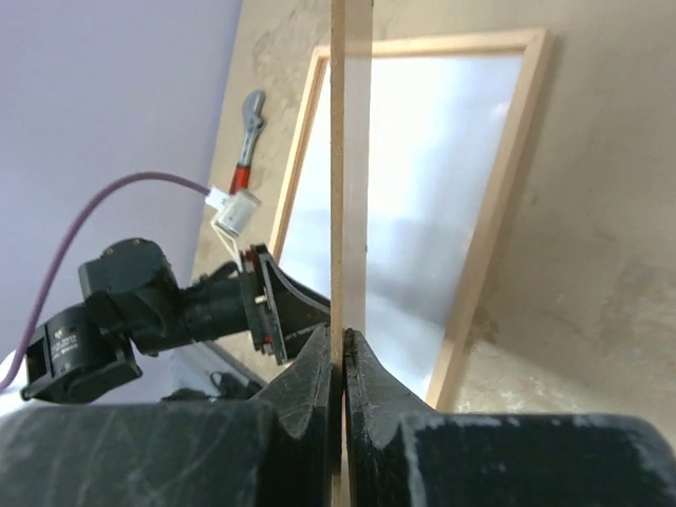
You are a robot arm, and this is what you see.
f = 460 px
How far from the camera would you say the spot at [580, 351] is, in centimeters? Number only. 37.8
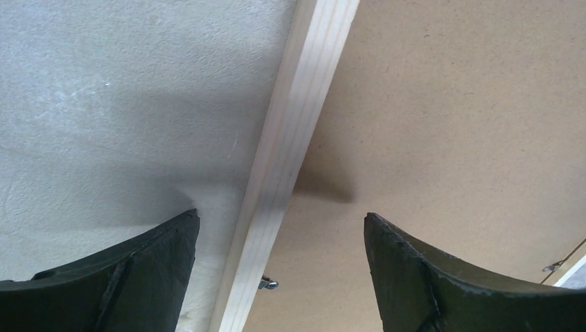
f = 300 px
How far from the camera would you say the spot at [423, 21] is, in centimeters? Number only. 12.7
